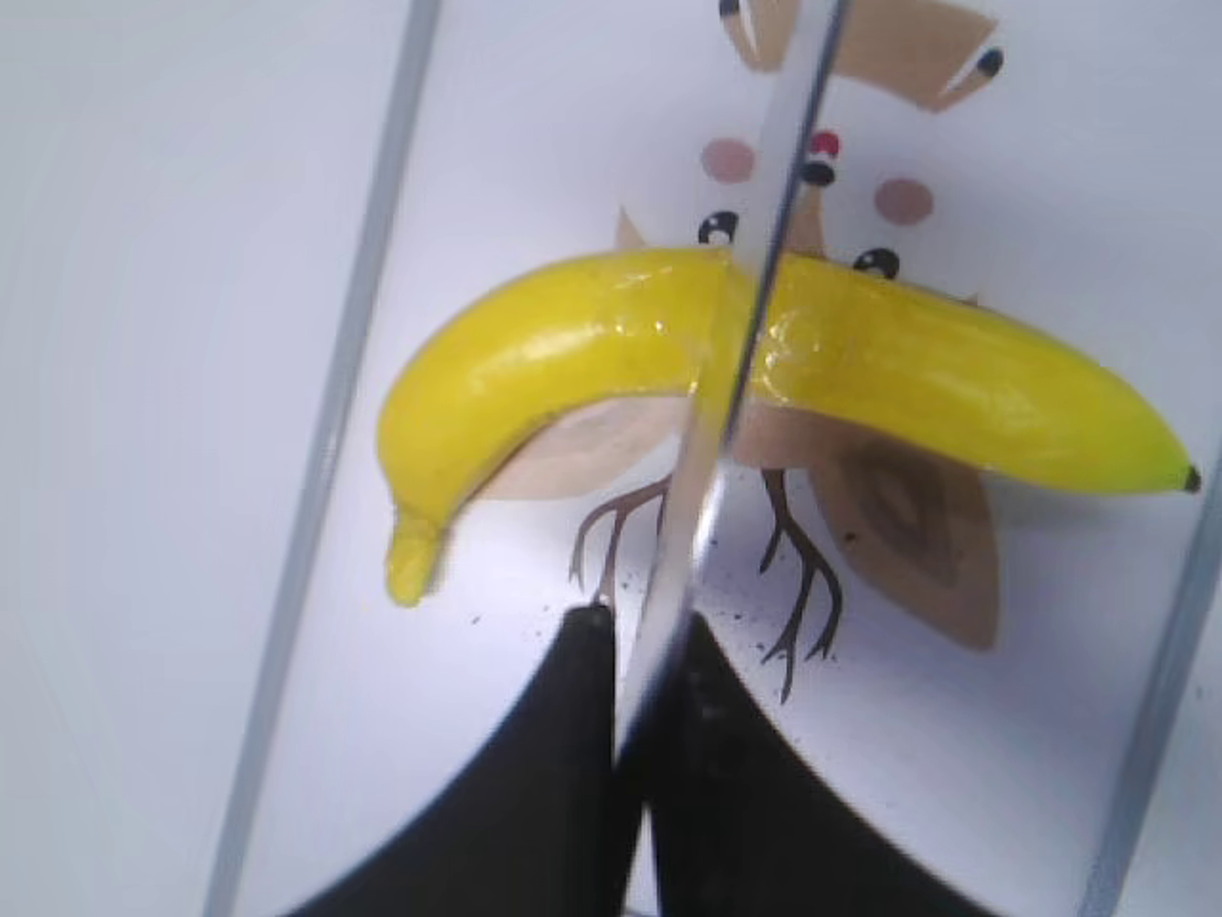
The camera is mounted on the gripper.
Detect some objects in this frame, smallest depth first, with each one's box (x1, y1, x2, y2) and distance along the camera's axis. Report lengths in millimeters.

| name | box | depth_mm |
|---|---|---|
| yellow banana | [378, 248, 1201, 604] | 197 |
| white reindeer cutting board | [241, 0, 1222, 915] | 231 |

